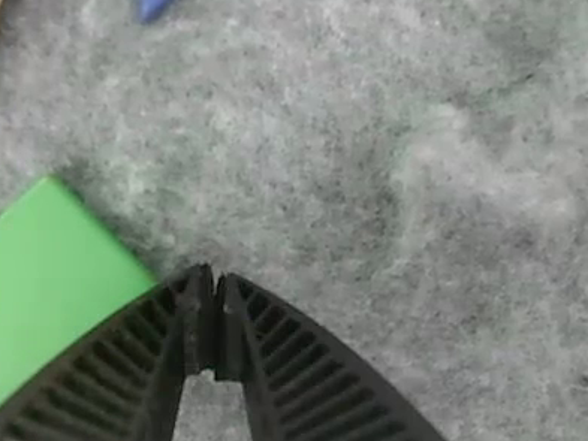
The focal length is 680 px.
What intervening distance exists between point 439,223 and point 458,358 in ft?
0.090

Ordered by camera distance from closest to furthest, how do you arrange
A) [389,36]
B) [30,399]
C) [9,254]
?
[30,399], [9,254], [389,36]

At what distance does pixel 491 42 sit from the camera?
5.33 inches

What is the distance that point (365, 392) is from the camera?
9.7cm

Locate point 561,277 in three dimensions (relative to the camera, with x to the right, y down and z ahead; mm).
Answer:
(54, 11, 143)

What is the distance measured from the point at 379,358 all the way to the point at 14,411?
0.073 metres

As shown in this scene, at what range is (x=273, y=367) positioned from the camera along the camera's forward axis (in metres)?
0.104

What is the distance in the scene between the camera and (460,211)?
5.40 inches

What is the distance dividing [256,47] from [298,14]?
1.0cm

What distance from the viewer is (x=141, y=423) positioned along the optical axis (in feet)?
0.288

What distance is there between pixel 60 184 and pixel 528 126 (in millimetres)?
91

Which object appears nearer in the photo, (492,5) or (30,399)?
(30,399)

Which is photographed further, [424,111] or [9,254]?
[424,111]

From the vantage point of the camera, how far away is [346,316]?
5.33 inches

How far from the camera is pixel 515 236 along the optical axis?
14.0 cm

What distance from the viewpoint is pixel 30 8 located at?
0.118m

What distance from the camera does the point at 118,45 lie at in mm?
122

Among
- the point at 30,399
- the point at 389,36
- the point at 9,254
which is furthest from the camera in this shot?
the point at 389,36

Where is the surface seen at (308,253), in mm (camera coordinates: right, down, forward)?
(3, 6, 133)

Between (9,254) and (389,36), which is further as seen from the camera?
(389,36)

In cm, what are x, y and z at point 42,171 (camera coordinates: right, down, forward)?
(-4.6, -0.9, 12.2)

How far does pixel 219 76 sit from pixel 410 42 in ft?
0.125

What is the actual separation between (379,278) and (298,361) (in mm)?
39
